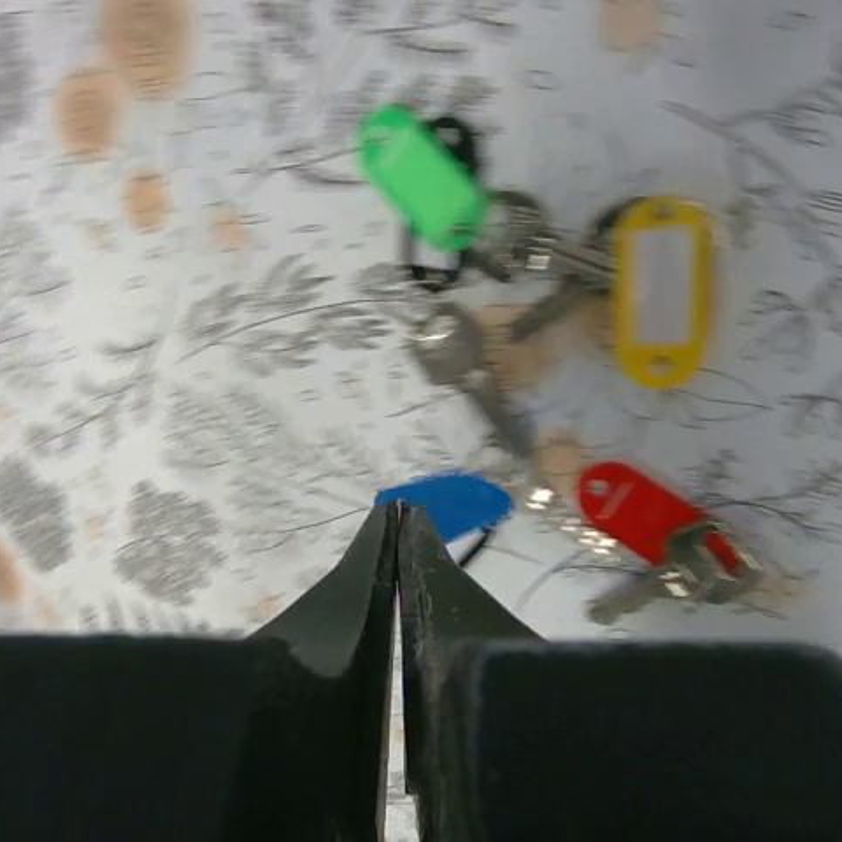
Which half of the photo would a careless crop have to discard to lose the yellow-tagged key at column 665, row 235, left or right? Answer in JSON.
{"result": "right"}
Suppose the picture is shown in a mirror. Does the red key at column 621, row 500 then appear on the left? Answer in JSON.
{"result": "yes"}
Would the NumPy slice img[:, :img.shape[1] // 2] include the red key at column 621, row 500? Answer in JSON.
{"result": "no"}
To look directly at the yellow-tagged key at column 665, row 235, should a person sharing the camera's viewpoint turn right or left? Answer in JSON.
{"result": "right"}
